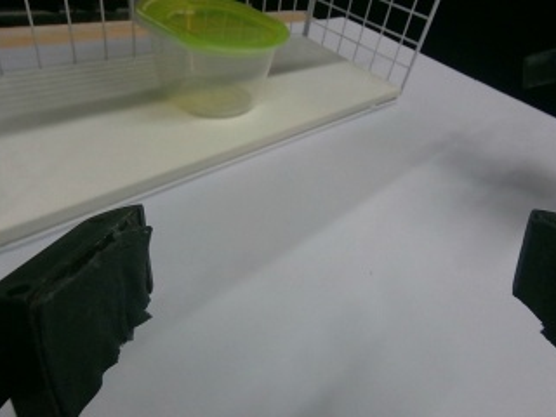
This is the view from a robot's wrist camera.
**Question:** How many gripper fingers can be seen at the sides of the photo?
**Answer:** Two gripper fingers can be seen.

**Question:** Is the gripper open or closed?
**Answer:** Wide open

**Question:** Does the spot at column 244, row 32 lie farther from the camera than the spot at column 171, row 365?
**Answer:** yes

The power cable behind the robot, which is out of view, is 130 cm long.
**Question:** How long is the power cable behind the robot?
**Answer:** 130 cm

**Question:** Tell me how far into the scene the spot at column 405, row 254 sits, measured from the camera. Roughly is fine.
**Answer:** around 0.24 m

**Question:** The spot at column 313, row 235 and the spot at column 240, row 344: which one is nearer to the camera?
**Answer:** the spot at column 240, row 344

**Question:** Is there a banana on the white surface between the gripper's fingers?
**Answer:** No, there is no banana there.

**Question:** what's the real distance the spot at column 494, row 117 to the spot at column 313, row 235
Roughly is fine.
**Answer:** around 0.34 m

